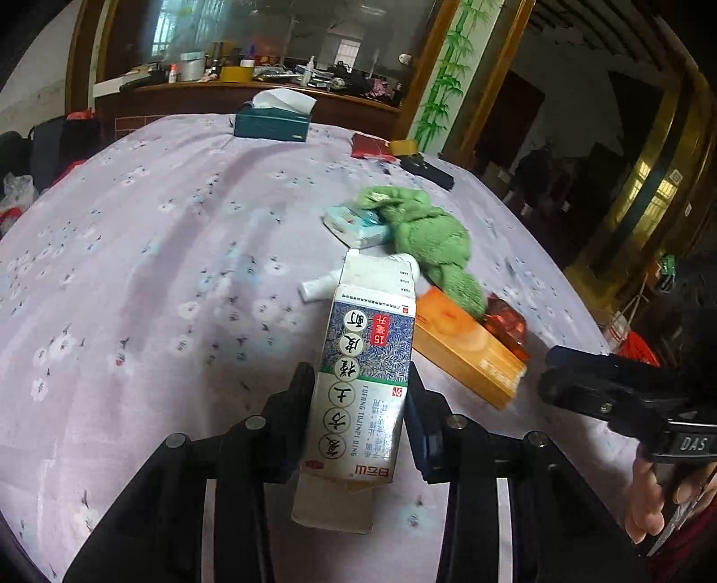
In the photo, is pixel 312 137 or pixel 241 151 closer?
pixel 241 151

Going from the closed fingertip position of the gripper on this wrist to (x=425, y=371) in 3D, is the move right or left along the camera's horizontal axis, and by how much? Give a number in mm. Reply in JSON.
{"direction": "right", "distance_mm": 49}

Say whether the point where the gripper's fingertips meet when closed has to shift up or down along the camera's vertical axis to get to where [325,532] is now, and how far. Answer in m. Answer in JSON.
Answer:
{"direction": "down", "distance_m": 0.080}

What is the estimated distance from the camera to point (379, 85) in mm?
713

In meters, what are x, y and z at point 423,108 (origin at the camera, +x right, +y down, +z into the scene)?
(0.252, -0.718, 0.844)

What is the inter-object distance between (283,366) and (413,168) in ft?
1.53

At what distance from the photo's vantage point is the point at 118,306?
13.9 cm

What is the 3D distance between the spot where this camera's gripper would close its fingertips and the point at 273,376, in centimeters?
5.4

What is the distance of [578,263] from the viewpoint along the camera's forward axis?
158.9cm

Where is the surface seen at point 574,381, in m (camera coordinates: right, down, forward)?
(0.103, 0.039, 0.096)

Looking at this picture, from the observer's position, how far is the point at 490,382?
16.5cm

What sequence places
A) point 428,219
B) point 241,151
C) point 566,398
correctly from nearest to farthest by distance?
point 566,398 → point 428,219 → point 241,151

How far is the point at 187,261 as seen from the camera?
18.9 cm

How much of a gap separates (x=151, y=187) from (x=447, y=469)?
1.256 feet

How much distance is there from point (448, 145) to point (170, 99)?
1036 millimetres

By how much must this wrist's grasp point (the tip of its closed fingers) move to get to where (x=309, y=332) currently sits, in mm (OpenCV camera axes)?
(-31, -12, 52)

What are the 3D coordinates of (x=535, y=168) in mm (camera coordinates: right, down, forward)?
(1890, -1373, 2234)

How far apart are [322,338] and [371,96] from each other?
0.88 metres

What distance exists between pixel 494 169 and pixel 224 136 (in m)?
3.51

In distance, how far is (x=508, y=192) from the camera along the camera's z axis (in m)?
2.80

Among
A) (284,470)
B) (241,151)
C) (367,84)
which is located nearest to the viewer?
(284,470)

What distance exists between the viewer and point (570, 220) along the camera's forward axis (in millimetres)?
2301

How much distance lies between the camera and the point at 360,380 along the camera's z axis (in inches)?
3.91

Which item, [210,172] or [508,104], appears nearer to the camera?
[210,172]

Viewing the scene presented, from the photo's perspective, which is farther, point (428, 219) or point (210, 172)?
point (210, 172)

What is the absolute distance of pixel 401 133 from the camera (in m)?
0.80

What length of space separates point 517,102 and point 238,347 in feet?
17.07
